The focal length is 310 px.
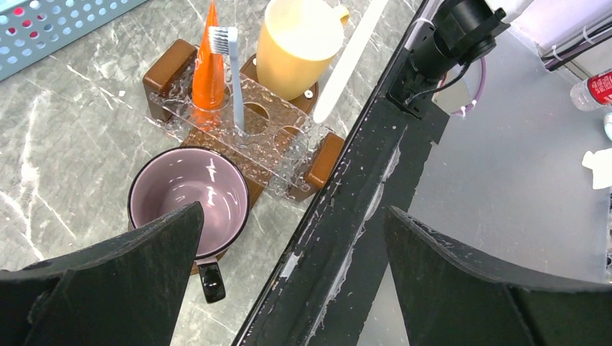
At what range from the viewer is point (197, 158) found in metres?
0.260

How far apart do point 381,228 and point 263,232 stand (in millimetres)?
155

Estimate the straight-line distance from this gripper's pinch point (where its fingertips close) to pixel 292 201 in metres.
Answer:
0.224

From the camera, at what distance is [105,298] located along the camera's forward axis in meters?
0.077

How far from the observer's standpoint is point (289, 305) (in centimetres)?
34.6

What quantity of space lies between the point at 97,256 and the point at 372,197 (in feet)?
1.206

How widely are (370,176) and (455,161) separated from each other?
0.161 m

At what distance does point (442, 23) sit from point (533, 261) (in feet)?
1.273

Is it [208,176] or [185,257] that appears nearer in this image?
[185,257]

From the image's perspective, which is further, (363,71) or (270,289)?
(363,71)

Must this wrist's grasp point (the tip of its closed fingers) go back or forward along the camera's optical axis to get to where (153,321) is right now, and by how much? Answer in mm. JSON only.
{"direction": "back", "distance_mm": 48}

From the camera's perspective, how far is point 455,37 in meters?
0.404

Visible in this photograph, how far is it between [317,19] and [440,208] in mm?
308

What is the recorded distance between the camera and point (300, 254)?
1.205 ft

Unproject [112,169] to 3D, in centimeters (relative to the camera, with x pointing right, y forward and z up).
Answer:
(-20.5, 32.9, 0.6)

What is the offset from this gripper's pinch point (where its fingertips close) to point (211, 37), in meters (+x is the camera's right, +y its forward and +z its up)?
(-0.049, 0.032, 0.098)

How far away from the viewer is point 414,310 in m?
0.107

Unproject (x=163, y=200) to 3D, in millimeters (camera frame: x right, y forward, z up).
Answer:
(-134, 294, -24)

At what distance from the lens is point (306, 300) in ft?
1.157

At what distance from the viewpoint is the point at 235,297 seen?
1.089 feet

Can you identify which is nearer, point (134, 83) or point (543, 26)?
point (134, 83)

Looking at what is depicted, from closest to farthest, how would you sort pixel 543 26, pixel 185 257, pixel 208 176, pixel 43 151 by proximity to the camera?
pixel 185 257
pixel 208 176
pixel 43 151
pixel 543 26

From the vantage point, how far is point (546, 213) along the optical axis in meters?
0.525

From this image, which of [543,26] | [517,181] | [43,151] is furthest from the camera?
[543,26]

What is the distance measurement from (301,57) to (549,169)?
1.751 feet

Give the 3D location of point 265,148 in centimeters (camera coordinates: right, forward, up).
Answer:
(-3.9, 30.1, 2.6)

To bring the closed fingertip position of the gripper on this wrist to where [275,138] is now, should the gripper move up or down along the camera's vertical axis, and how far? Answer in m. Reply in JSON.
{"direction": "up", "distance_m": 0.053}
